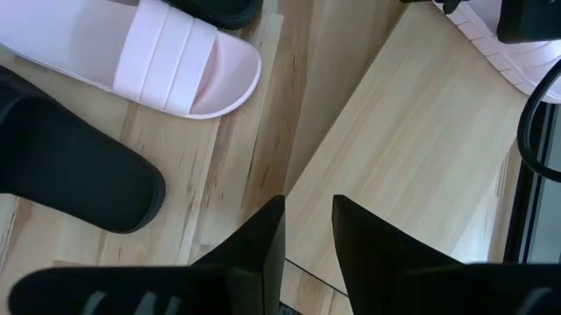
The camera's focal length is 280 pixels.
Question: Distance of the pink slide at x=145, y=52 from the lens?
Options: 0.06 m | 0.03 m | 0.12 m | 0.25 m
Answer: 0.25 m

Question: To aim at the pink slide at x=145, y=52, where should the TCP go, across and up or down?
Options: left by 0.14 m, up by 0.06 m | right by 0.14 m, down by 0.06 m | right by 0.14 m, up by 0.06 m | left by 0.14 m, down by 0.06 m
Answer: left by 0.14 m, up by 0.06 m

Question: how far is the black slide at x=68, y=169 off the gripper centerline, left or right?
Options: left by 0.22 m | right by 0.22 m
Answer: left by 0.22 m

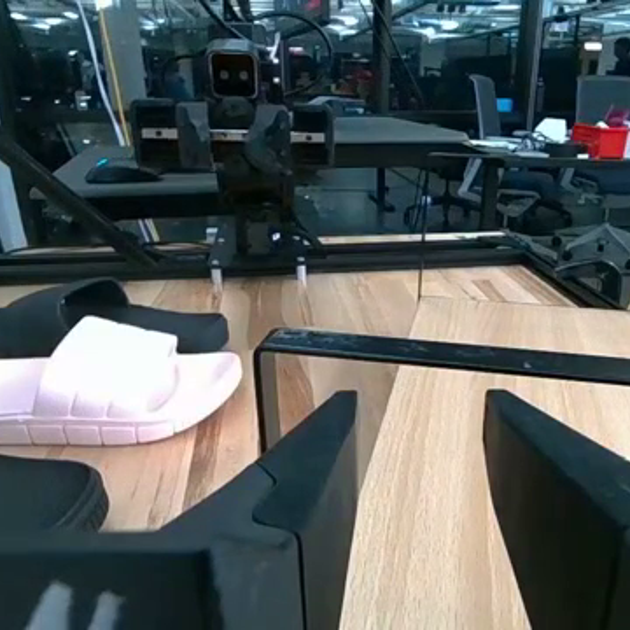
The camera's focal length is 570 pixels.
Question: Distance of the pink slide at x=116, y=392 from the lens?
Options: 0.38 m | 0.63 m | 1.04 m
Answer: 0.38 m

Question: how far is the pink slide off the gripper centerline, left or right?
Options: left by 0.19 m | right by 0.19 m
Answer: left by 0.19 m

